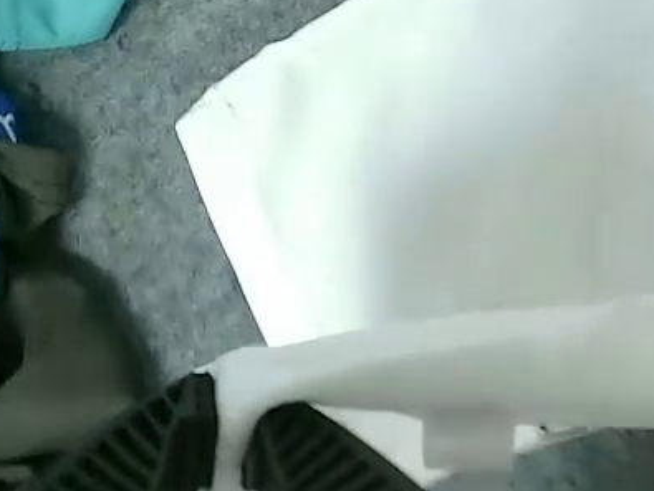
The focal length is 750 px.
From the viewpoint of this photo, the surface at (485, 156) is 24 cm away.
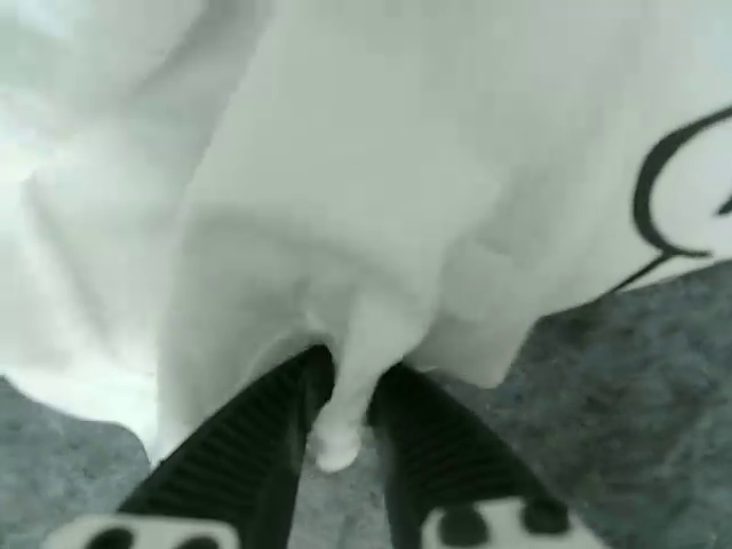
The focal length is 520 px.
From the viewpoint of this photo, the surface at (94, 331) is 14 cm away.
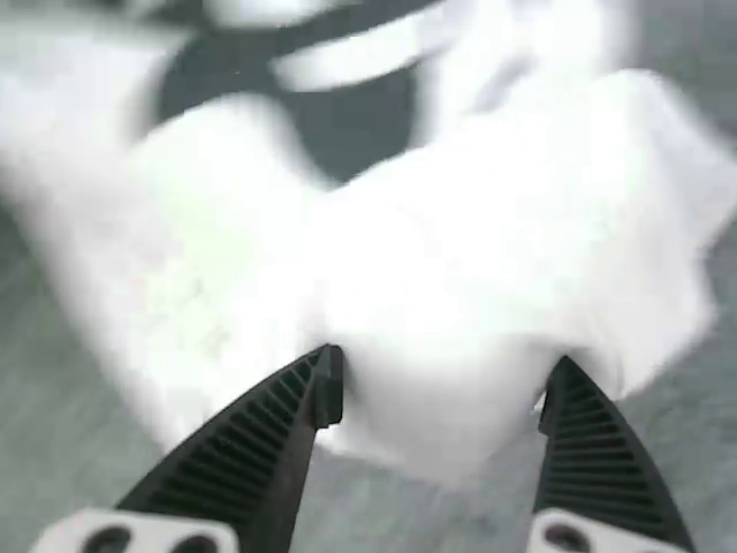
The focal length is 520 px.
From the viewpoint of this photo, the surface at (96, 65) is 12 cm away.
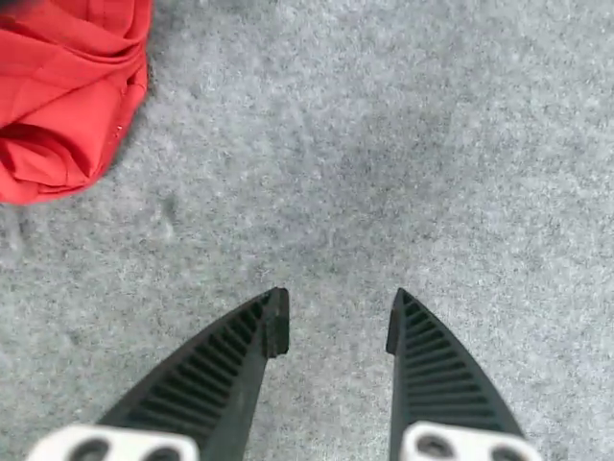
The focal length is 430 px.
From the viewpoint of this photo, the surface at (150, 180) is 20 cm away.
